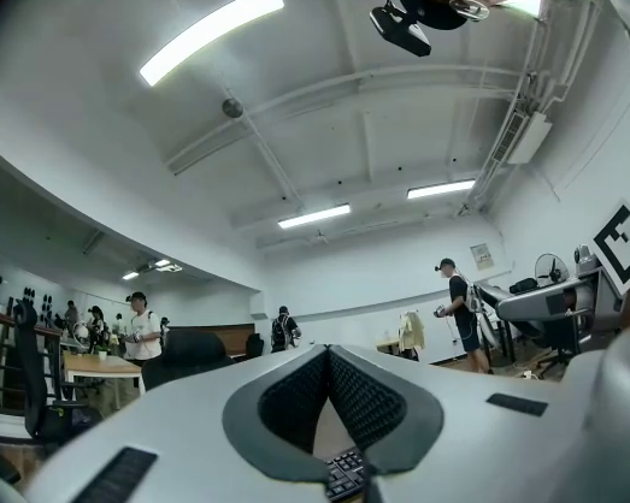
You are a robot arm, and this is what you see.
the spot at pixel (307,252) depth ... 15.2 ft.
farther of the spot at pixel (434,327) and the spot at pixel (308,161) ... The spot at pixel (434,327).
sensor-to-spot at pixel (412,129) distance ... 7.3 ft.
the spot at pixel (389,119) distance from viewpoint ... 7.0 ft.
